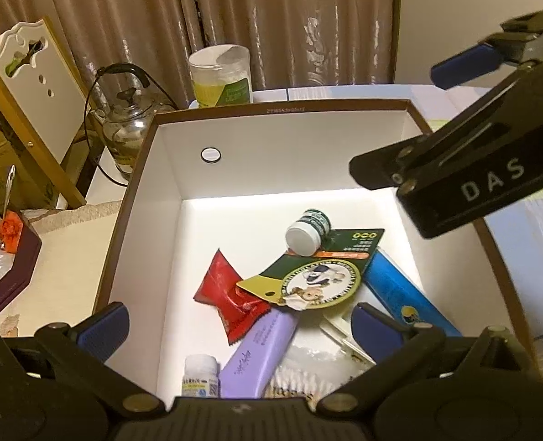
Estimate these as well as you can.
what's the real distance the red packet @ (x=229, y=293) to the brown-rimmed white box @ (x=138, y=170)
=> 12.3 cm
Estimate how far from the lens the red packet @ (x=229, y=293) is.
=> 26.8 cm
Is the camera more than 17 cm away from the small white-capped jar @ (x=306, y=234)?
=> Yep
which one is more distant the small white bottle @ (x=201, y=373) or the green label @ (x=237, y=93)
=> The green label
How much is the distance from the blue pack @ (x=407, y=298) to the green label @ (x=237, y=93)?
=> 33.1 cm
